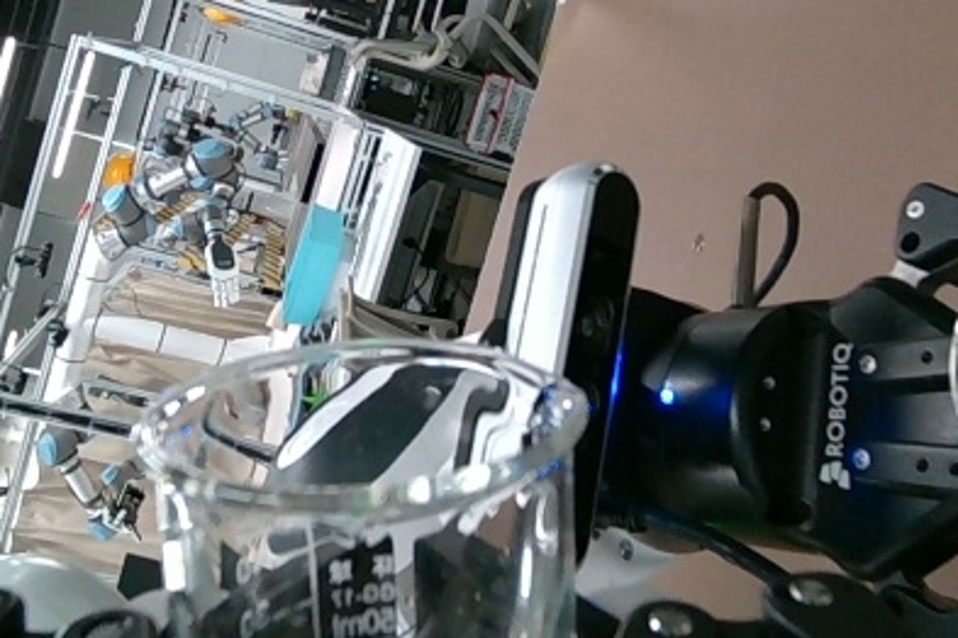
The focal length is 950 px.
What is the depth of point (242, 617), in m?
0.094
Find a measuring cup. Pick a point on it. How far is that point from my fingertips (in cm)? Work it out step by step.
Where the fingertips would meet: pixel (411, 529), depth ≈ 16.4 cm
Measuring cup: pixel (366, 497), depth ≈ 9.3 cm
Forward = object depth − fingertip depth = 9.3 − 16.4 = -7.1 cm
Right of the fingertips ≈ 0.0 cm
Down from the fingertips ≈ -2.9 cm
Distance = √(forward² + right² + down²) = √((-7.1)² + 0.0² + (-2.9)²) = 7.7 cm
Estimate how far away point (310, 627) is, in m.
0.093
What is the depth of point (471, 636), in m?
0.098
